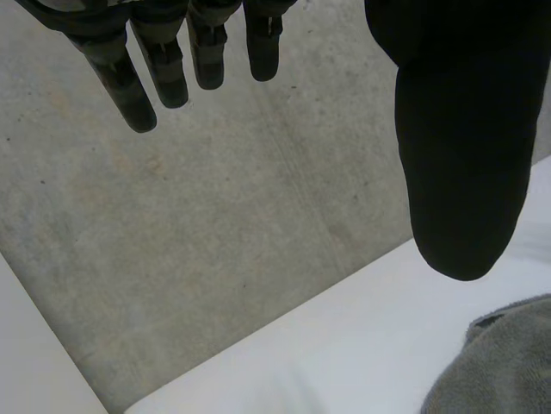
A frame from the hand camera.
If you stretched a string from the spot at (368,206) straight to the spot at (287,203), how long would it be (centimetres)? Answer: 19.1 cm
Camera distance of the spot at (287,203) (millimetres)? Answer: 724 mm
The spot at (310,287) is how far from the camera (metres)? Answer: 0.750 m
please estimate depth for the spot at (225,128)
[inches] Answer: 27.0 in
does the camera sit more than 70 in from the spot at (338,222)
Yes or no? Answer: no
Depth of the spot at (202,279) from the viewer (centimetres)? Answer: 69.9 cm
